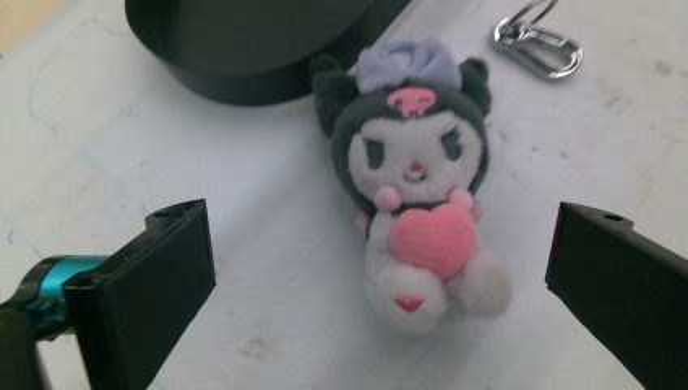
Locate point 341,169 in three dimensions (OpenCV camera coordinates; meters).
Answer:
(0.000, -0.010, 0.145)

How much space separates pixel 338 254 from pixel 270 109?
0.298 ft

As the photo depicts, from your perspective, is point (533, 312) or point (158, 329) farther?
point (533, 312)

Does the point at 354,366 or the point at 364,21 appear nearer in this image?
the point at 354,366

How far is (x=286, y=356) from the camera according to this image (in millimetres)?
158

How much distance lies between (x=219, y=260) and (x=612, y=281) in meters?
0.156

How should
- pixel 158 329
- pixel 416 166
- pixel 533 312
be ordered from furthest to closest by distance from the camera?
pixel 533 312 > pixel 416 166 > pixel 158 329

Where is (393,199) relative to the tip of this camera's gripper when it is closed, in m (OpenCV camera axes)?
(0.008, -0.005, 0.014)

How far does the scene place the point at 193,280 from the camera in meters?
0.080

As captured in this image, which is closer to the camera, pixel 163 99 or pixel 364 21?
pixel 364 21

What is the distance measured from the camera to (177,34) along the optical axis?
21.7cm

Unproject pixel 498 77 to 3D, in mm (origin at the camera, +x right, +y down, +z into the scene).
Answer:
(85, -63, 190)

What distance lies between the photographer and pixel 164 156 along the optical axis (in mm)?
196

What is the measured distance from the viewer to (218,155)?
19.3 centimetres

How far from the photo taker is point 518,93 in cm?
18.6

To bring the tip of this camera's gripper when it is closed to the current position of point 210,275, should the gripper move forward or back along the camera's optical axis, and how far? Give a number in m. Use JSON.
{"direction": "back", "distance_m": 0.024}

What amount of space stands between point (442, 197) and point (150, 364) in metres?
0.101

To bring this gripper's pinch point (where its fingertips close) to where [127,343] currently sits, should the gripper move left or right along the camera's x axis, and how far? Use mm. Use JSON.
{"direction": "left", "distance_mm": 46}

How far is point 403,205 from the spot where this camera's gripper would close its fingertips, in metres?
0.020

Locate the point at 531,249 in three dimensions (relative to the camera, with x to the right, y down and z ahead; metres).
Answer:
(0.087, 0.026, 0.161)

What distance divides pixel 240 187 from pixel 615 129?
19.3 centimetres

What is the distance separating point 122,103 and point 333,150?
0.149m

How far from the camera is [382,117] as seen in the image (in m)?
0.134

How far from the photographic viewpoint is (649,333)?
6.6cm

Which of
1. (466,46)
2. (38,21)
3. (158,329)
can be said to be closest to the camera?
(158,329)

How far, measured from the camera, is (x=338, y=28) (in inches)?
8.24

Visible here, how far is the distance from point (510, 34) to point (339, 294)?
0.542ft
